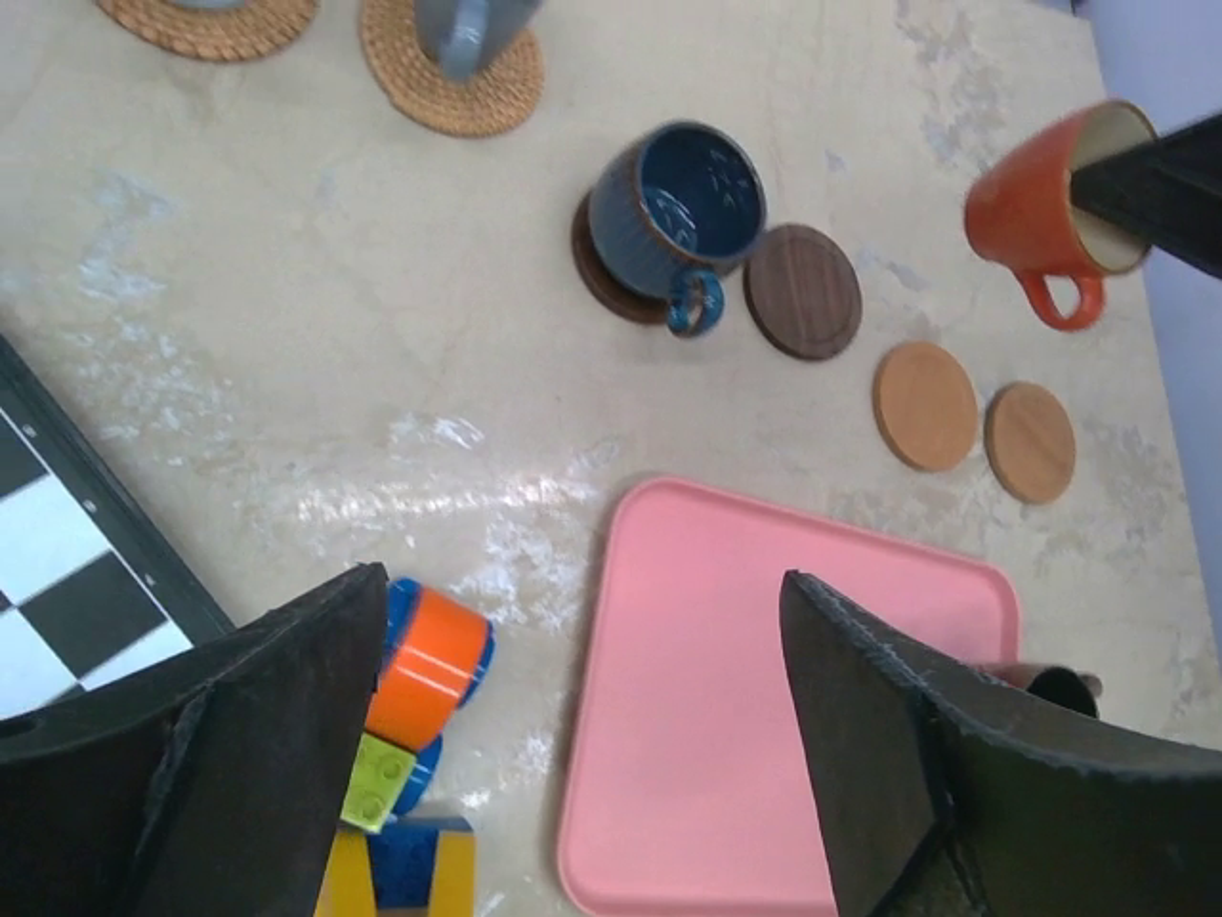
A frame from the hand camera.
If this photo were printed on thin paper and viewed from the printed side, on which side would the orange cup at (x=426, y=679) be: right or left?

left

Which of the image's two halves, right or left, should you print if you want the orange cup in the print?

left

